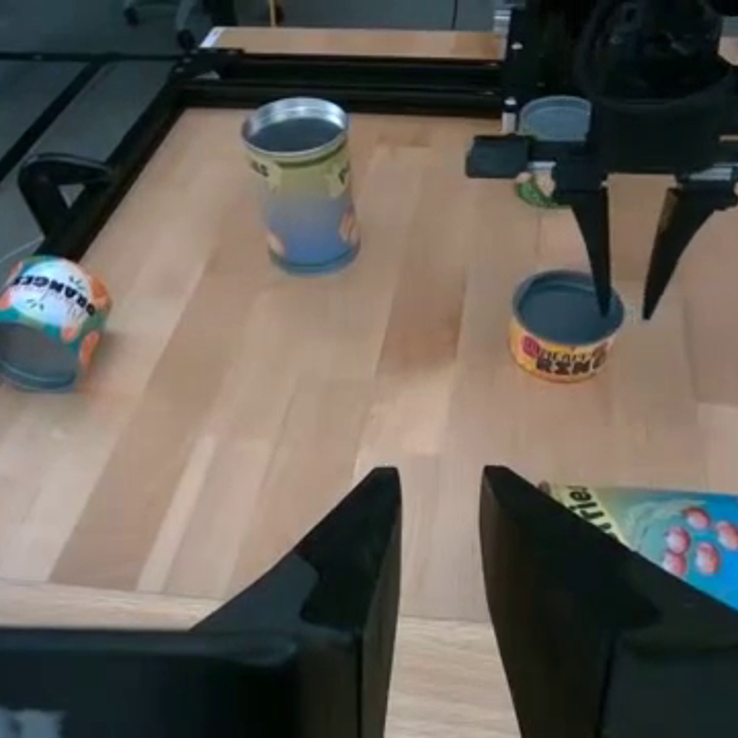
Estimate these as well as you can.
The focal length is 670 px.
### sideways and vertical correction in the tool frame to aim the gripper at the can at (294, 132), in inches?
The sideways and vertical offset from the gripper's axis to the can at (294, 132) is 2.5 inches to the left and 2.3 inches up.

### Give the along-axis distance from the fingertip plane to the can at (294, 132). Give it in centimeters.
The fingertips would draw even with the can at (294, 132) after a forward move of 36.0 centimeters.

